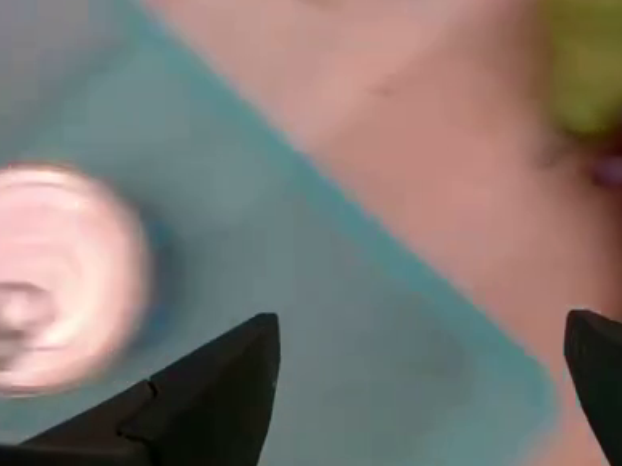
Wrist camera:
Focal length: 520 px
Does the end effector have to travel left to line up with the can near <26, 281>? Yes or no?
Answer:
Yes.
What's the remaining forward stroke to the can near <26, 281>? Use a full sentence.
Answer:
Along the gripper's pointing direction, the can near <26, 281> lies ahead of the fingertips by 0.068 m.
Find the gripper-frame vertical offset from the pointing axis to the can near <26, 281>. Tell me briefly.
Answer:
Shift 0.020 m down.
